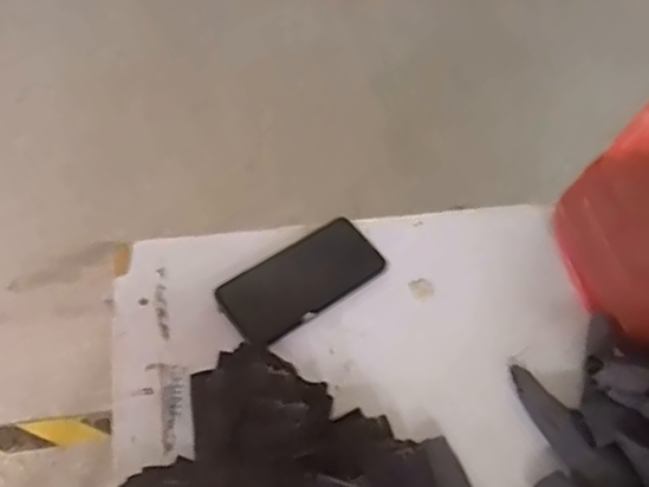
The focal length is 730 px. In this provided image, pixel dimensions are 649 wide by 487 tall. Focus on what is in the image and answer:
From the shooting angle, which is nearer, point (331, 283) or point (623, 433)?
point (623, 433)

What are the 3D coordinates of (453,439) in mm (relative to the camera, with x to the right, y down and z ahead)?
(115, 174, 653)

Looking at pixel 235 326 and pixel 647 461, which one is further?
pixel 235 326

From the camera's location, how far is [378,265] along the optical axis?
749 mm

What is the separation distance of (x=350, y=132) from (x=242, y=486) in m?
2.296

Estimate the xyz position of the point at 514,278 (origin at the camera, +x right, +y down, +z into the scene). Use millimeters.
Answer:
(194, 35, 745)

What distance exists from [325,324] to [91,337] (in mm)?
967

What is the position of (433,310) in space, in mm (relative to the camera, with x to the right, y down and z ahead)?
(108, 67, 730)

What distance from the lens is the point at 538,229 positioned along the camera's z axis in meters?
0.770

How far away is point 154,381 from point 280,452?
17.8 centimetres

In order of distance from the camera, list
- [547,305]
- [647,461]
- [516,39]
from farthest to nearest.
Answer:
[516,39], [547,305], [647,461]

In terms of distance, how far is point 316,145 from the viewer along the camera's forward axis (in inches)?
109.00

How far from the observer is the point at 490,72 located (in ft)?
8.477

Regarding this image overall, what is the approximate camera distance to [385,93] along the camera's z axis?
268.7 centimetres

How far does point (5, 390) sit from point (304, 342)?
102.0cm

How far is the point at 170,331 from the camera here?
69.8cm

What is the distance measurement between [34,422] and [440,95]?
1.789 metres

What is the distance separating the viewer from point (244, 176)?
272.4 centimetres

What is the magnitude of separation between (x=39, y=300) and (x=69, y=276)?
0.081 m

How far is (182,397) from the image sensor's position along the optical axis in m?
0.662

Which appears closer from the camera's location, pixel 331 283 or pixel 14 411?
pixel 331 283

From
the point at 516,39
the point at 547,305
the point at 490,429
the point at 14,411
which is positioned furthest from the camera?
the point at 516,39

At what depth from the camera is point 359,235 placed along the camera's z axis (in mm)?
765
